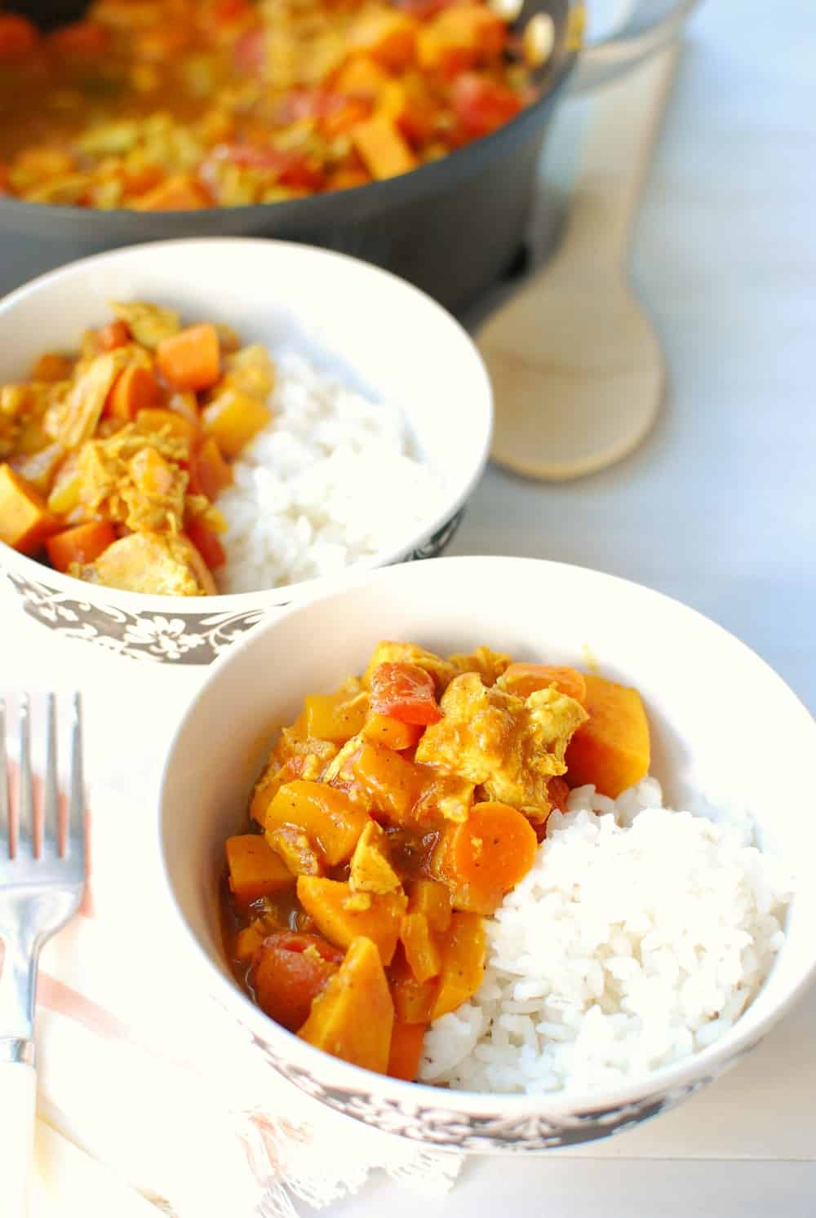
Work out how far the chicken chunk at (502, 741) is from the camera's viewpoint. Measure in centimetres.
42.7 cm
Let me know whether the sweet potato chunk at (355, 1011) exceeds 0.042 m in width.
no
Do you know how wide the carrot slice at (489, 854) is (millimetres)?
25 mm
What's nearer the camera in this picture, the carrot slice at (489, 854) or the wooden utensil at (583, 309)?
the carrot slice
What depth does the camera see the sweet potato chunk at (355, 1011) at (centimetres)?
39.4 cm
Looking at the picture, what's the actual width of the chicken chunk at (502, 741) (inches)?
1.3 in
